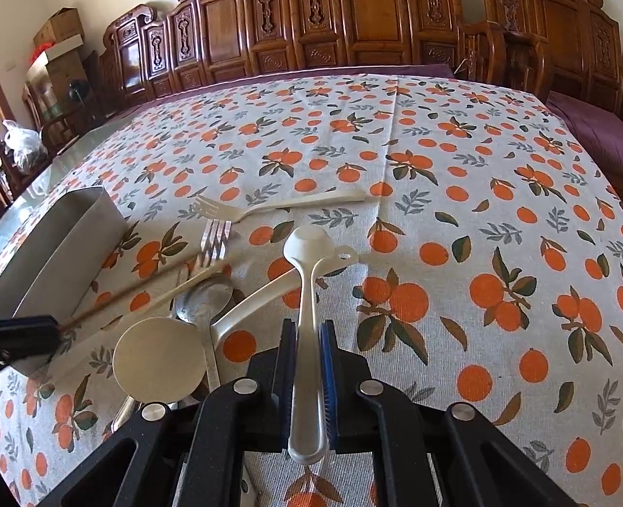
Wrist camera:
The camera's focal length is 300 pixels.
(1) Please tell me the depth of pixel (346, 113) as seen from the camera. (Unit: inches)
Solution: 15.1 in
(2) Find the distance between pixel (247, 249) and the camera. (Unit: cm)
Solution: 22.6 cm
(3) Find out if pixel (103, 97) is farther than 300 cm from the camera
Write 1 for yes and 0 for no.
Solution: 0
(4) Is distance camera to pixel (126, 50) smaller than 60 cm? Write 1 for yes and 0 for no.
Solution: 0
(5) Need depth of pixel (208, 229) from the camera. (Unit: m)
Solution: 0.251 m
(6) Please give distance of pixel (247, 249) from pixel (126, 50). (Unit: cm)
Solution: 195.2 cm
